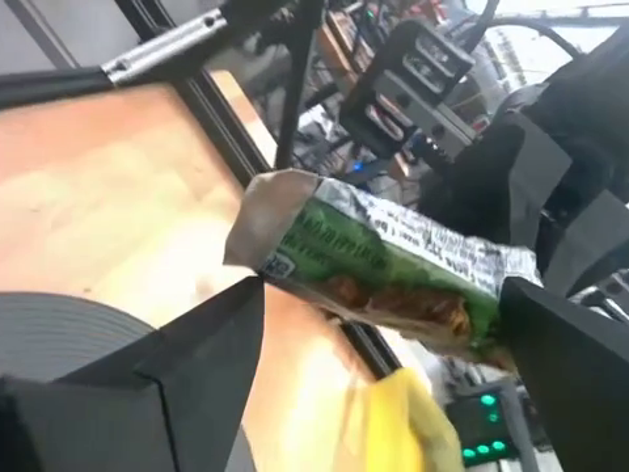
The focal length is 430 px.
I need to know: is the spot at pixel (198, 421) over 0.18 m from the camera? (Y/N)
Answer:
N
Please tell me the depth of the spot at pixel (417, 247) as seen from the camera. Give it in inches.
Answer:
Roughly 4.0 in
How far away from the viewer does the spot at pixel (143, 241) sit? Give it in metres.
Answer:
Roughly 0.391 m
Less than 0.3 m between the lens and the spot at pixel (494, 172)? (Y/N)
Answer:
Y
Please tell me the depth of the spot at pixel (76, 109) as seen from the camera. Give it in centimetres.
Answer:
Roughly 39.5 cm
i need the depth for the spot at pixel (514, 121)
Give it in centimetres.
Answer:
Roughly 15.6 cm
